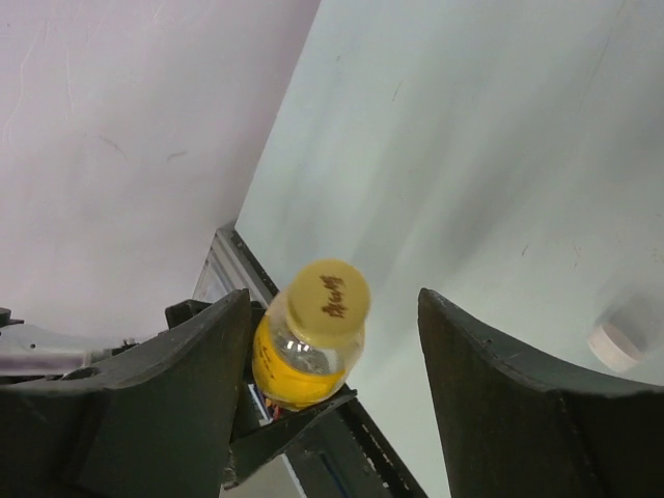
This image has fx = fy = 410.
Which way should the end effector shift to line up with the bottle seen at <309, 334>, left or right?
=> Confirmed: left.
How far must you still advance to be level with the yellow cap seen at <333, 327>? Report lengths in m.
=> 0.020m along the approach axis.
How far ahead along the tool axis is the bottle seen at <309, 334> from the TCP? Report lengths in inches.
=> Roughly 0.7in.
